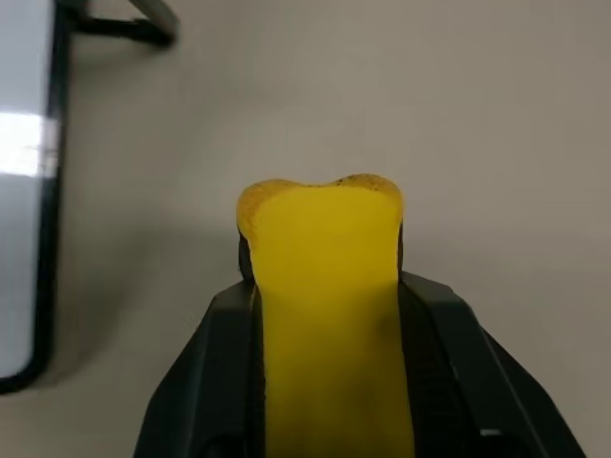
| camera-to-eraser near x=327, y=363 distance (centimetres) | 8.5 |
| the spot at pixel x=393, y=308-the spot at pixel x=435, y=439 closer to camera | spot at pixel x=435, y=439 |
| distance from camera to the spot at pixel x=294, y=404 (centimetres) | 8.2 |
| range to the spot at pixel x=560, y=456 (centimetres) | 6.0 |
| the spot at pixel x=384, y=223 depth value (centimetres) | 9.6 |
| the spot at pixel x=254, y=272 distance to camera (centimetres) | 9.1 |
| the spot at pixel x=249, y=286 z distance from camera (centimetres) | 9.0 |
